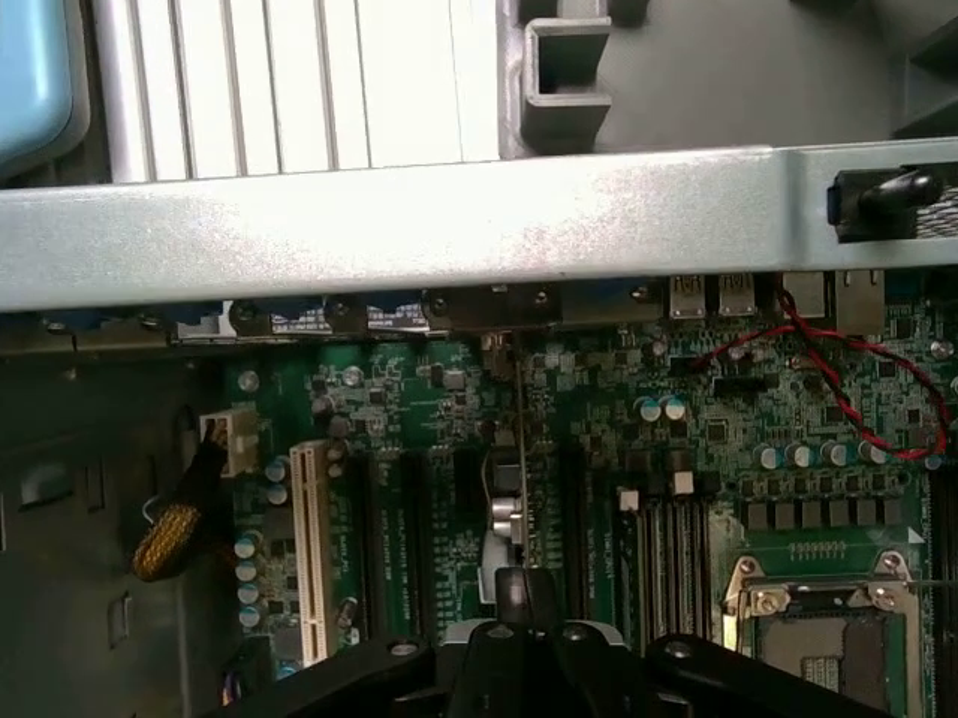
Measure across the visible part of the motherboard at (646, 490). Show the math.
Actual span ≈ 26.2 cm
Endpoints: (260, 466), (932, 508)
Span in the image = √((932 − 260)² + (508 − 466)²) = 673 px
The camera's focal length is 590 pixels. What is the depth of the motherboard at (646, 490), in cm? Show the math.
Distance from the camera = focal length × actual span / span in the image = 590 × 26.2 / 673 = 23.0 cm
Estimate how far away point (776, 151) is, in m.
0.078
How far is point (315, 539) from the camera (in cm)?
22.3
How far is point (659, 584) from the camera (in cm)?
23.0
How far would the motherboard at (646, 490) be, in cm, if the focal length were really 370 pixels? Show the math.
Distance from the camera = focal length × actual span / span in the image = 370 × 26.2 / 673 = 14.4 cm
